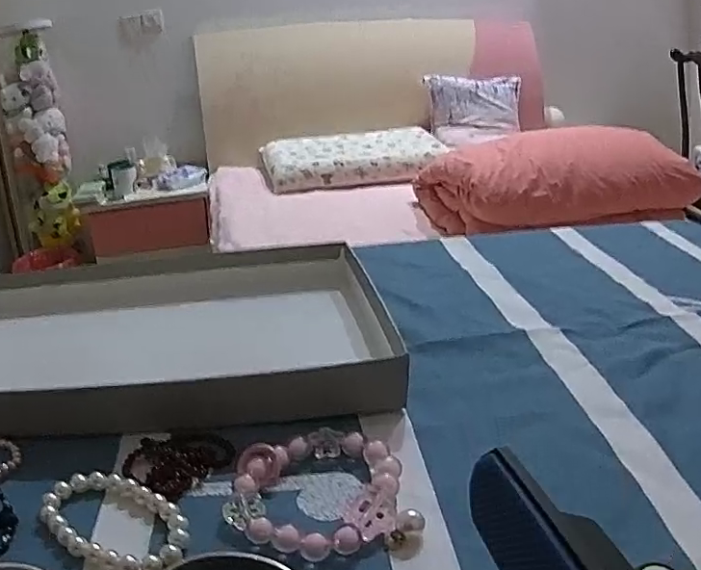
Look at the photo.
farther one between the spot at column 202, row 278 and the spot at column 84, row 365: the spot at column 202, row 278
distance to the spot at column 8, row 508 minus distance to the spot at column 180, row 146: -2087 mm
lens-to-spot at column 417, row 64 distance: 2343 mm
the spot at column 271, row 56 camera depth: 2221 mm
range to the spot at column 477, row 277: 511 mm
